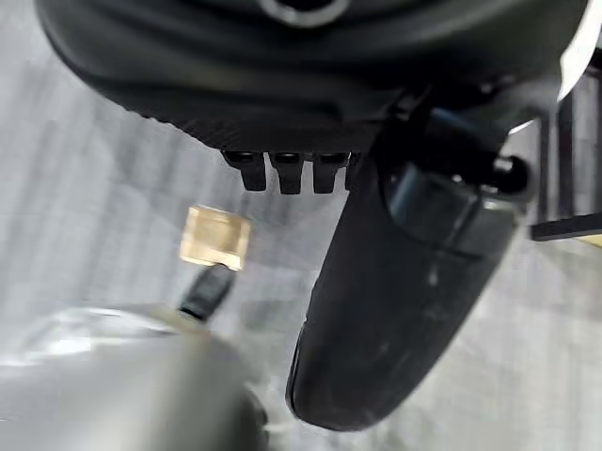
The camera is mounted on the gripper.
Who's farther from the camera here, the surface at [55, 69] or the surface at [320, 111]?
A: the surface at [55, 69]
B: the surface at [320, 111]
A
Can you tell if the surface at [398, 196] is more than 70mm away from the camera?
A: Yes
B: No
B
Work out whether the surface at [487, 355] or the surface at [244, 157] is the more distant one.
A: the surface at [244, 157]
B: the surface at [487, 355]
B
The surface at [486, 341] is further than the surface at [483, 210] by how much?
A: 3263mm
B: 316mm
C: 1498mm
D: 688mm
D
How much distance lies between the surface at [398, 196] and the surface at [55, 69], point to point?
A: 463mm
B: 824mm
B
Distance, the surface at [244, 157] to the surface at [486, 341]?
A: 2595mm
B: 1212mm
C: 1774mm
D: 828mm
D
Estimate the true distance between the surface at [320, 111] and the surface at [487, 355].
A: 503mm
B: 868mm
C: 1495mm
B
